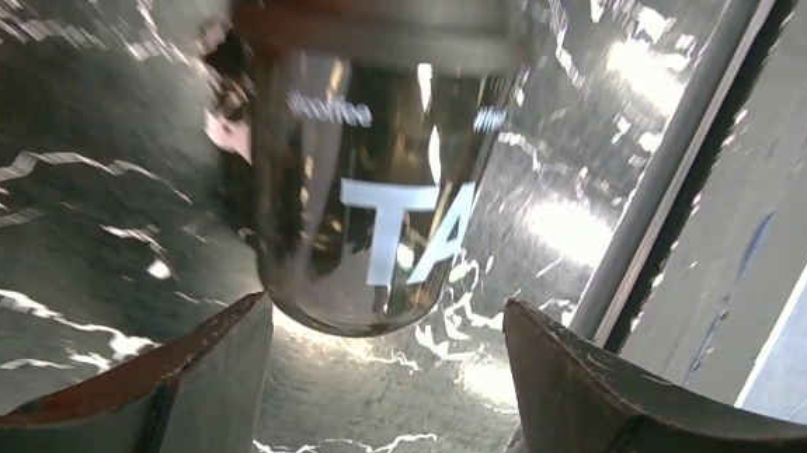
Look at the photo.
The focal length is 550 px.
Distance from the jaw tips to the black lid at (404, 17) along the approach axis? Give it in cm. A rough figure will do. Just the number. 4
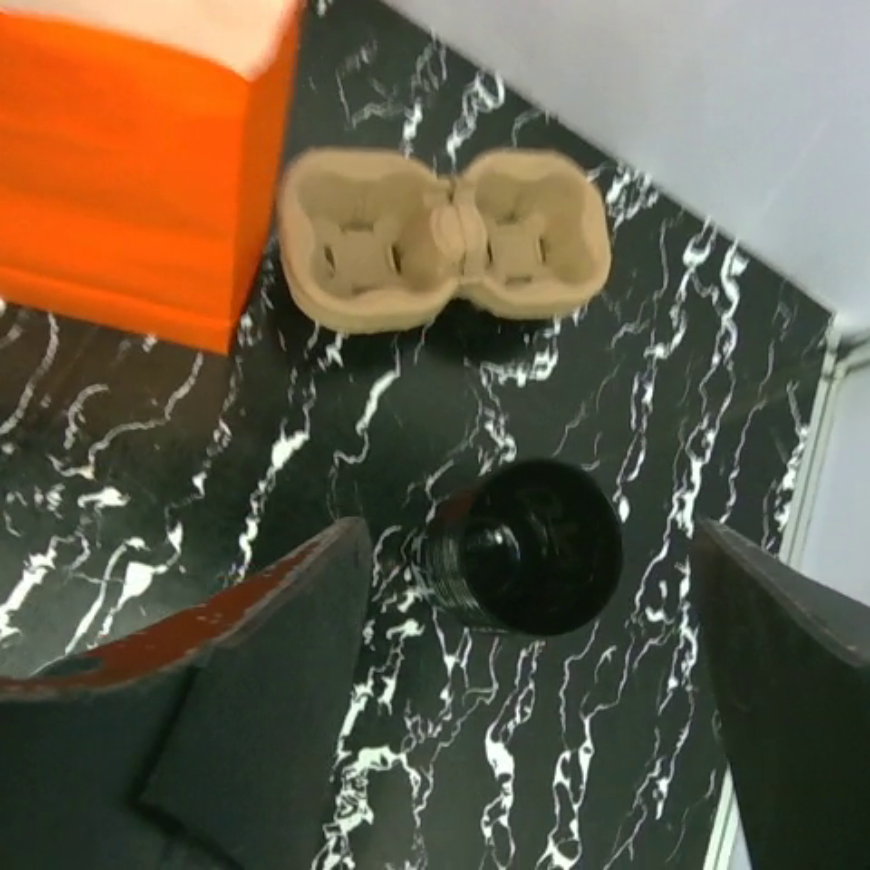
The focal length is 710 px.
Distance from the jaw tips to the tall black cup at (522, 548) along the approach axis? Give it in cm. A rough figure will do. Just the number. 15
